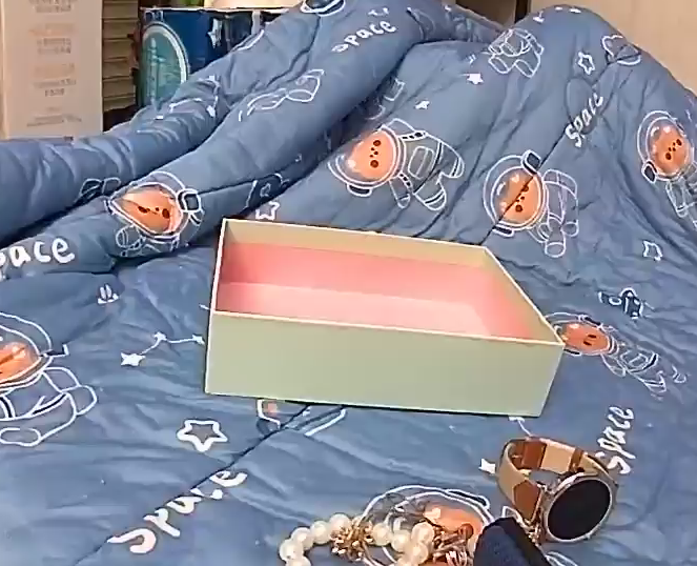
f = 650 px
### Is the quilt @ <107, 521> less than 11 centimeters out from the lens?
Nope.

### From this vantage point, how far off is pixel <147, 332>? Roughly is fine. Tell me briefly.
37 centimeters or so.

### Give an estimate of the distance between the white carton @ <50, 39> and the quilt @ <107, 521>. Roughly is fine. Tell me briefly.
~57 centimeters

